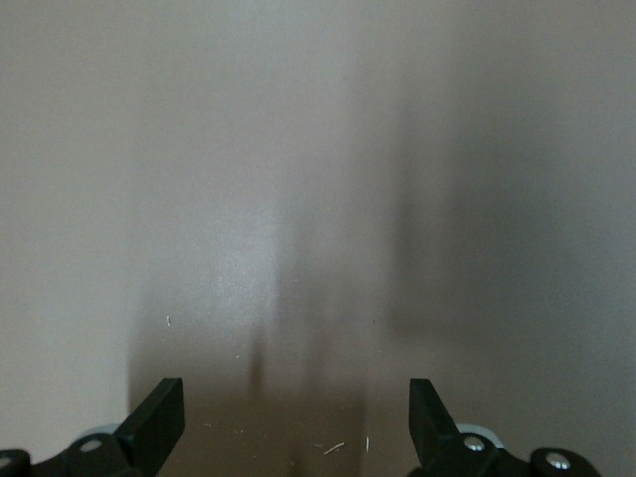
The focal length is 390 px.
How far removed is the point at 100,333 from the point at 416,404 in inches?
9.52

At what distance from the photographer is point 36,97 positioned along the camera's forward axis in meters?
0.274

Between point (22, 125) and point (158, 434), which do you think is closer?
point (158, 434)

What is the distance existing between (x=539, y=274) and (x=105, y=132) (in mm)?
321

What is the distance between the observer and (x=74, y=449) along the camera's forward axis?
0.104 m

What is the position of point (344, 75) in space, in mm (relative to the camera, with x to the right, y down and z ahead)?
(16, -116, 265)

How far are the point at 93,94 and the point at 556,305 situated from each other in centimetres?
35.8

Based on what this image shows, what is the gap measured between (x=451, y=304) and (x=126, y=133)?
26.0 centimetres

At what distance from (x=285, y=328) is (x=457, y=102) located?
197 millimetres

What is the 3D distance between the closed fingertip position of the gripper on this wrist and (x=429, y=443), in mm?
63

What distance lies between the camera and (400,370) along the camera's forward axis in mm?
271

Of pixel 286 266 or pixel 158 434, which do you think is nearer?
pixel 158 434

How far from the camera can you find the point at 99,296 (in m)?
0.278

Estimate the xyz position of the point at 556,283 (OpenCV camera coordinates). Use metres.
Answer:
(0.164, 0.028, 0.265)

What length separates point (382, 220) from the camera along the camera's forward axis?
0.880 feet

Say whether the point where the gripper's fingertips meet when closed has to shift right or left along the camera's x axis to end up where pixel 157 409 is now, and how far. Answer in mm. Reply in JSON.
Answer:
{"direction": "left", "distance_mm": 45}

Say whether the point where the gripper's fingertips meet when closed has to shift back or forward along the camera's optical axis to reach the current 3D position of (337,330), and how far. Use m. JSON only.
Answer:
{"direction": "forward", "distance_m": 0.108}

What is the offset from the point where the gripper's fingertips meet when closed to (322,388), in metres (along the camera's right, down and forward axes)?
(0.011, 0.041, 0.109)

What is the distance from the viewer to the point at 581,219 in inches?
10.35

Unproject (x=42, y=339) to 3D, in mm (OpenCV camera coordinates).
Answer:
(-205, 71, 280)

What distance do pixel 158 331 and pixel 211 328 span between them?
3.9 centimetres

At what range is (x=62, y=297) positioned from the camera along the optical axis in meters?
0.279

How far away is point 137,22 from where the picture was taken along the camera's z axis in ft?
0.883

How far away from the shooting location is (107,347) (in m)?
0.279

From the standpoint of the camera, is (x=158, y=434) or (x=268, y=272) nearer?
(x=158, y=434)
